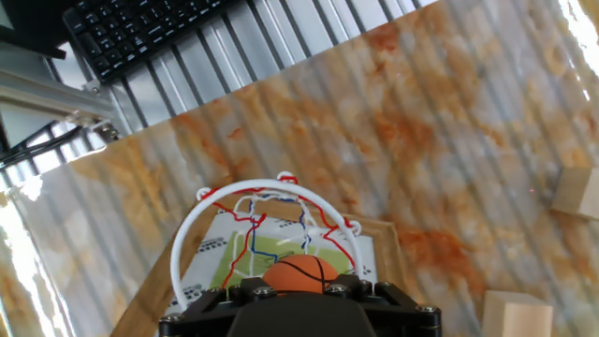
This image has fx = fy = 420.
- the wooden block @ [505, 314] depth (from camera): 509 millimeters
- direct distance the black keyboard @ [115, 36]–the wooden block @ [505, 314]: 596 millimeters
